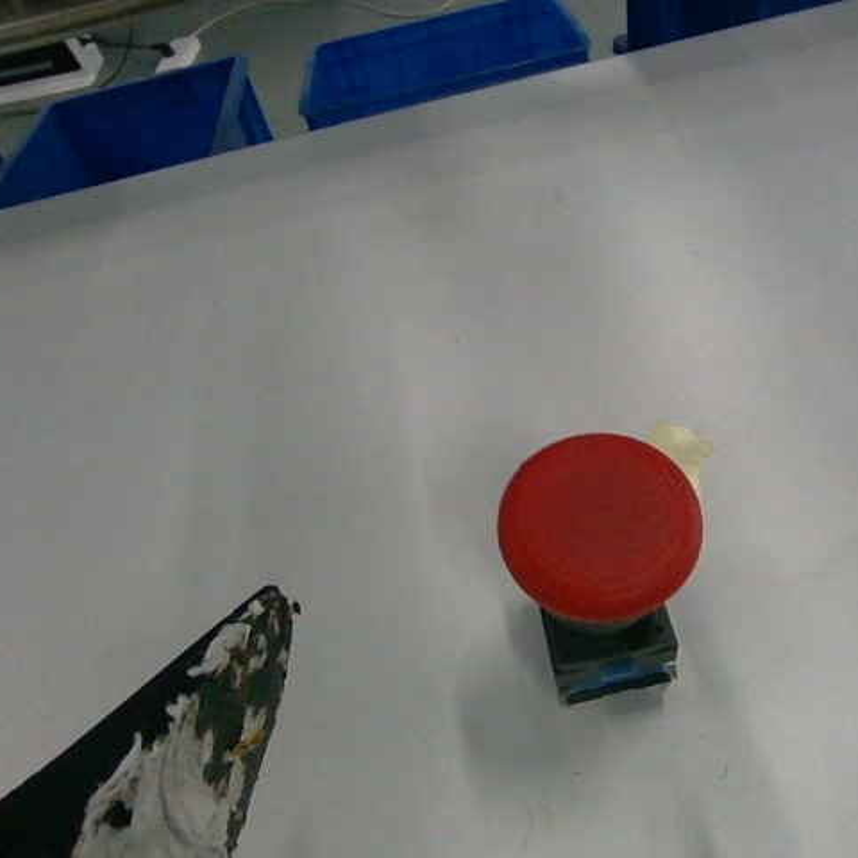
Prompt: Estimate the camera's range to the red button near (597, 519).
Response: About 13.0 centimeters

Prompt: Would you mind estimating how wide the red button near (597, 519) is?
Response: About 3.7 centimeters

